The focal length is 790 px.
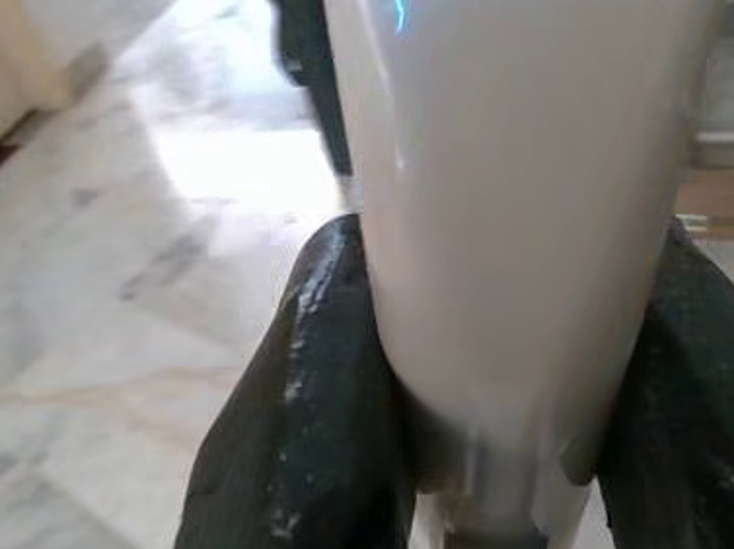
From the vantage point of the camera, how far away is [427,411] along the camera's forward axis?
0.07 m

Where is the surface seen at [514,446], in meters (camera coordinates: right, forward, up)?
(0.013, 0.066, -0.015)

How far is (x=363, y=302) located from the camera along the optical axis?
6.8cm

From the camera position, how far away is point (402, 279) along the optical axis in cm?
5.9

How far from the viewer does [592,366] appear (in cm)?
6.1

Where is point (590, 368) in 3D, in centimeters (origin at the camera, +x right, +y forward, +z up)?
(1.7, 6.1, -0.7)

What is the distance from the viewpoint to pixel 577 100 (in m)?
0.07

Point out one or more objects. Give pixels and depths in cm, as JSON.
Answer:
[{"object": "white dustpan handle", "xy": [522, 65], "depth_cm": 7.4}]

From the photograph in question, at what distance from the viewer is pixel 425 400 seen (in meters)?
0.07

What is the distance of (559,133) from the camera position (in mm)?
74

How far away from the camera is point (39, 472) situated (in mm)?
1148

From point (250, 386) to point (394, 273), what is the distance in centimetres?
1.8
